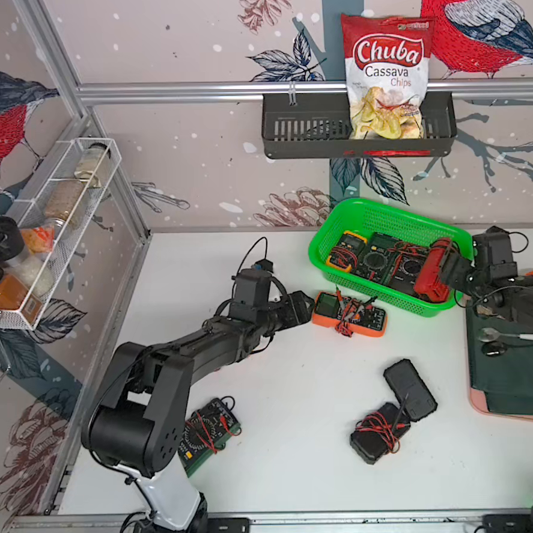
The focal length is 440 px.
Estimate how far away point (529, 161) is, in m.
1.152
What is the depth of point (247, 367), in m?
0.964
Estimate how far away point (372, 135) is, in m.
0.881
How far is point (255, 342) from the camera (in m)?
0.742
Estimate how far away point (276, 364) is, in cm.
96.7
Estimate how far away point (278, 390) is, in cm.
92.4
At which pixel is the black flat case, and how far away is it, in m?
(411, 391), 0.887 m
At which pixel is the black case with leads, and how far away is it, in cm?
(378, 433), 81.9 cm
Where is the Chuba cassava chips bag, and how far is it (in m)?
(388, 96), 0.851 m
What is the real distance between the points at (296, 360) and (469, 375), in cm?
37.6
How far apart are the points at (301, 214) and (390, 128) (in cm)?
44.7
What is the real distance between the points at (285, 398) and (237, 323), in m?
0.264
